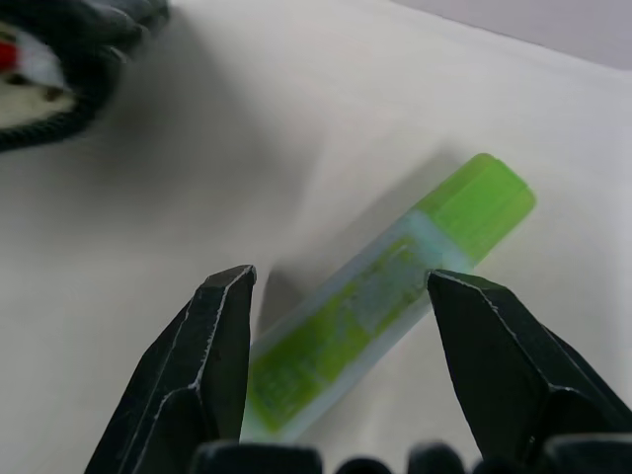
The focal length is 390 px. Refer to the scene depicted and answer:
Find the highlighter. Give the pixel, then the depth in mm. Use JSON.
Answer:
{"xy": [395, 296], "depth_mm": 109}

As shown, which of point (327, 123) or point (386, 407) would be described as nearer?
point (386, 407)

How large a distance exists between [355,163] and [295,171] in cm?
2.3

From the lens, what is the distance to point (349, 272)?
0.377 ft

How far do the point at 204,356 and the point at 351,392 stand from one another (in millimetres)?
61

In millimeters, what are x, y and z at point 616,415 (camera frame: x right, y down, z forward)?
(45, 26, 57)

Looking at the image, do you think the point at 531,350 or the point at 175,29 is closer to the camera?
the point at 531,350

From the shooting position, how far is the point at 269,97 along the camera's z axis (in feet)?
0.52

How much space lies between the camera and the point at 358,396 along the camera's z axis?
0.11m

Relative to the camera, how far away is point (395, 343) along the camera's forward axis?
10.8 centimetres

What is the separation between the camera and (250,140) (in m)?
0.15

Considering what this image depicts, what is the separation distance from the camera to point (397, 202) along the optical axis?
141mm

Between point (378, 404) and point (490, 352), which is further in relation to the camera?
point (378, 404)

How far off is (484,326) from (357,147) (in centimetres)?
9.4

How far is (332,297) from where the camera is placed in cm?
10.9

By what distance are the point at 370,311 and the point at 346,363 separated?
0.02 metres

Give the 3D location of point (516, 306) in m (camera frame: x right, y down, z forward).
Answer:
(0.039, 0.013, 0.074)

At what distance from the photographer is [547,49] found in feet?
0.62
